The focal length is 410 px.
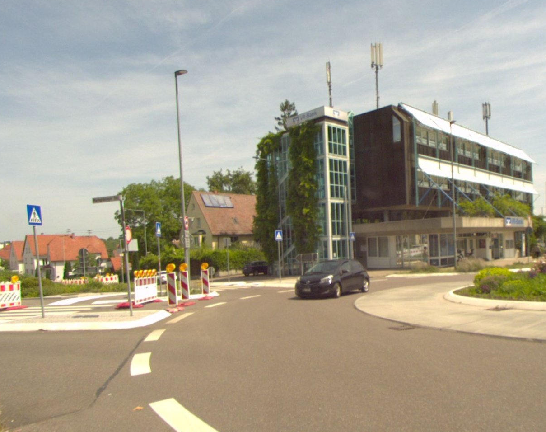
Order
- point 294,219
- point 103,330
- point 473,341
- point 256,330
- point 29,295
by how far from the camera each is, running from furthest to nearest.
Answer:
point 294,219, point 29,295, point 103,330, point 256,330, point 473,341

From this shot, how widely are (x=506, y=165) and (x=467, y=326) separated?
150ft

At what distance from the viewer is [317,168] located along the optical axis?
113 ft

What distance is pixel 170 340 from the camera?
9.14m

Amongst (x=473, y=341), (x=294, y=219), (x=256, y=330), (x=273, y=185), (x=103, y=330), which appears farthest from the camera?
(x=273, y=185)

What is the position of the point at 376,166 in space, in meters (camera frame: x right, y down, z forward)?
(9.12, -4.29, 34.61)

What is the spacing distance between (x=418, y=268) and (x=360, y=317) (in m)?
18.6

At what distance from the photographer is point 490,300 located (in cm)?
1046

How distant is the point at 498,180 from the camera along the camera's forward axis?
42755mm

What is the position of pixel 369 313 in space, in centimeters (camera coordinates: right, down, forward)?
(268, 262, 1070)

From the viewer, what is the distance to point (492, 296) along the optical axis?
10.4 metres

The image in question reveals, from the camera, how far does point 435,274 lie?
25.8 meters

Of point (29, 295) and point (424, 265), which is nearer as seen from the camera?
point (29, 295)

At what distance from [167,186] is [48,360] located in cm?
6274

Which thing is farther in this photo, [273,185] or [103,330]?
[273,185]

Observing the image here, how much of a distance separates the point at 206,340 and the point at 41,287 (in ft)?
51.6

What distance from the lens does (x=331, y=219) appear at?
33217mm

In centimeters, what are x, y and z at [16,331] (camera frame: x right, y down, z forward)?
(-633, 299, 1148)

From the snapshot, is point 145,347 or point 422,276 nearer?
point 145,347

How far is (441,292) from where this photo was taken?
1582cm

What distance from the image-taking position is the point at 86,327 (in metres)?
11.1

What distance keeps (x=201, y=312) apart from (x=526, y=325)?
10072 millimetres

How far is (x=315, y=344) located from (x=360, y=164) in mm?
30286
